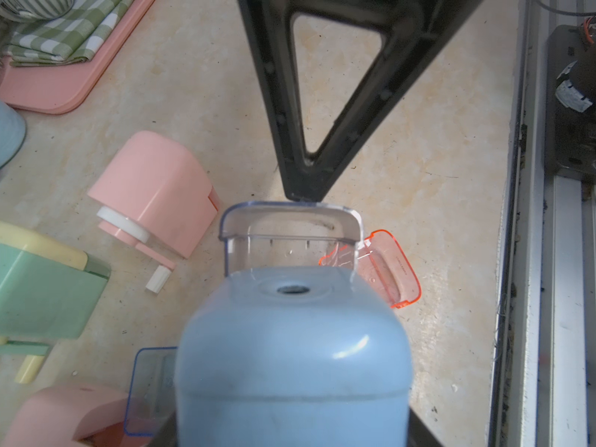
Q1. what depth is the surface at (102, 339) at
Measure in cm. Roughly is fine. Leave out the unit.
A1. 19

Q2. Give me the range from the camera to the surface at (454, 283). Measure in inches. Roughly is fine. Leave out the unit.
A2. 8

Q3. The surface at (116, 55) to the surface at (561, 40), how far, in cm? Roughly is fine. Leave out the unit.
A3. 53

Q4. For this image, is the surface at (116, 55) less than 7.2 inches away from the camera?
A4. nope

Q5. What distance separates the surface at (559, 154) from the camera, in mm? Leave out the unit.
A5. 245

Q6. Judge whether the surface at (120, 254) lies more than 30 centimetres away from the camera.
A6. nope

